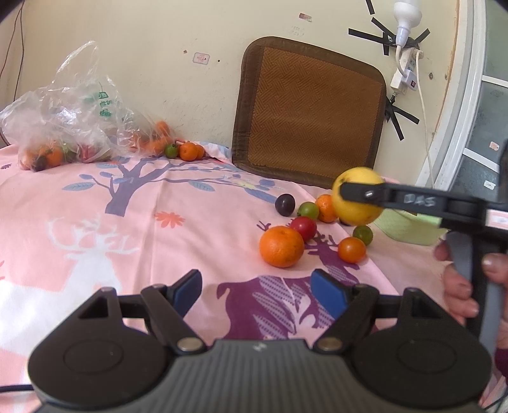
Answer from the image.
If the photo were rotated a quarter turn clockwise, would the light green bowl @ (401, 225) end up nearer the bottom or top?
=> bottom
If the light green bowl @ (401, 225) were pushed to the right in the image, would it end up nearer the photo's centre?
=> no
